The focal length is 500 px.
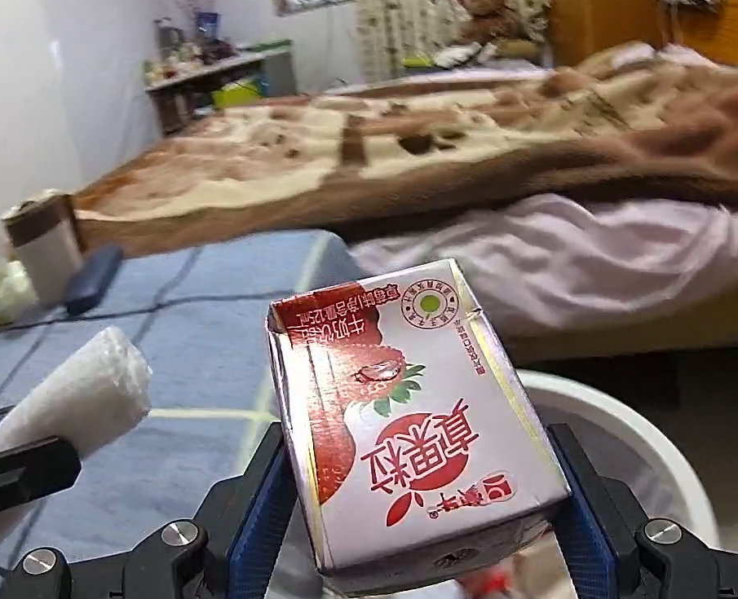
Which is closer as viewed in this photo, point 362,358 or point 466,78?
point 362,358

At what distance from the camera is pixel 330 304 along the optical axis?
0.13m

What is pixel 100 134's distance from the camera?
6.685 ft

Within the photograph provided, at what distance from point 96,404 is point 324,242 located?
42.5cm

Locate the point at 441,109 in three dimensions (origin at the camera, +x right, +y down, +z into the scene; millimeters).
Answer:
(177, -483, 1203)

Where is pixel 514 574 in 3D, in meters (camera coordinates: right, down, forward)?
(0.072, 0.142, 0.222)

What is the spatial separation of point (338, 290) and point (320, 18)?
2872 millimetres

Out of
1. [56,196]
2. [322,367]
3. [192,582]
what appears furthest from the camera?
[56,196]

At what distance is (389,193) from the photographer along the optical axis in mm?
671

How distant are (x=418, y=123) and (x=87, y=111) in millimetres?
1728

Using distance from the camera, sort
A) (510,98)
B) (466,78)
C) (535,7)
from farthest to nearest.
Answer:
1. (535,7)
2. (466,78)
3. (510,98)

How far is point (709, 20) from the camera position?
4.297 ft

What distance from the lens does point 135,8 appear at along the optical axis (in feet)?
7.17

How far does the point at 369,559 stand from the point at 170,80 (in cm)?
279.8

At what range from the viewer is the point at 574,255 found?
0.59m

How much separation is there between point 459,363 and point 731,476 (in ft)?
2.86

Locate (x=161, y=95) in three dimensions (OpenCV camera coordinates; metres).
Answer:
(-1.160, -1.114, 2.441)

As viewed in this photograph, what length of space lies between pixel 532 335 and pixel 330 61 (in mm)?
2485

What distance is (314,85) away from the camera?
2.70 metres

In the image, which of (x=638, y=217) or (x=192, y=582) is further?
(x=638, y=217)

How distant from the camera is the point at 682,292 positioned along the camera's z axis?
0.55 metres

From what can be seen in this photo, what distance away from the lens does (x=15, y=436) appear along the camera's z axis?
13.7cm

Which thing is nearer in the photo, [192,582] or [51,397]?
[192,582]
